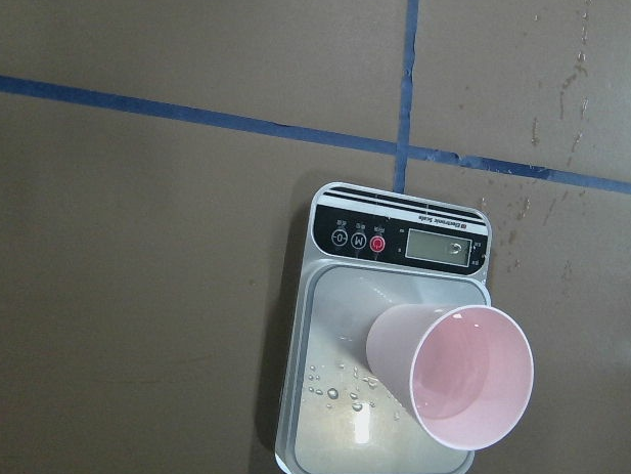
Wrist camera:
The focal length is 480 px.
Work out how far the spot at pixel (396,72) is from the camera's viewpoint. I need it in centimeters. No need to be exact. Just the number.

37

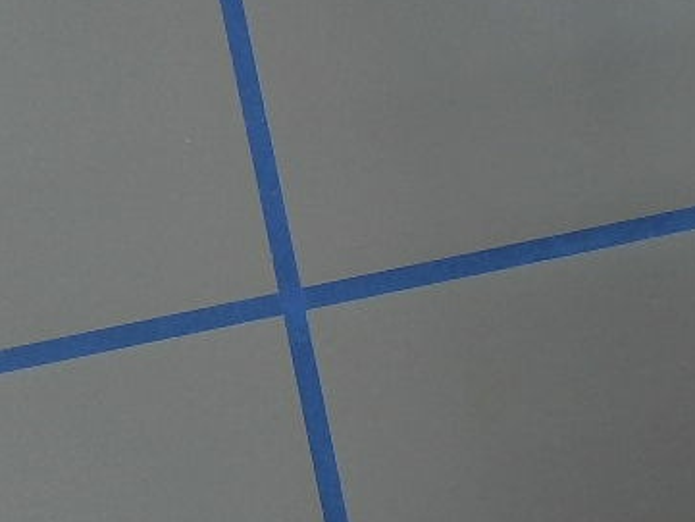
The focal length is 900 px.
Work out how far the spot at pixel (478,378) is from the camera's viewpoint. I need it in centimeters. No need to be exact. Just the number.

39

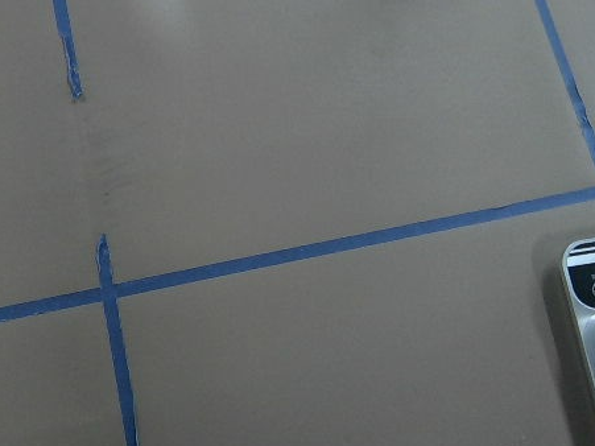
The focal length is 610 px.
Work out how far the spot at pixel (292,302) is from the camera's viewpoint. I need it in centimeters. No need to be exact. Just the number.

45

